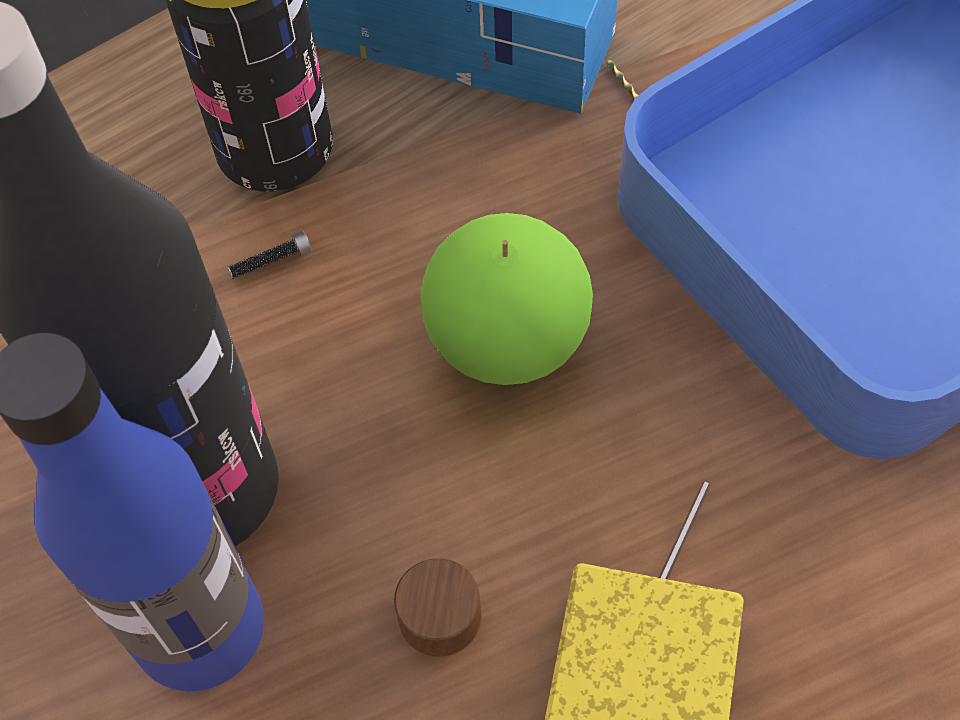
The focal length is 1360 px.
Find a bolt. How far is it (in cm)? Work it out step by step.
Position in the image: (272, 255)
Endpoints: (229, 272), (308, 240)
Size in pixels = √((308 - 229)² + (272 - 240)²) = 85 px
True size ≈ 4.3 cm
Distance = focal length · true size / size in pixels = 1360 · 4.3 / 85 = 68.8 cm
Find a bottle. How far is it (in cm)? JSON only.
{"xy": [121, 289], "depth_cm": 45.5}
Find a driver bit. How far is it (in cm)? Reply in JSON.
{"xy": [684, 531], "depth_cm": 62.1}
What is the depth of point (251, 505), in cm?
61.3
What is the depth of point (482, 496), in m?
0.637
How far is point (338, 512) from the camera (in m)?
0.635
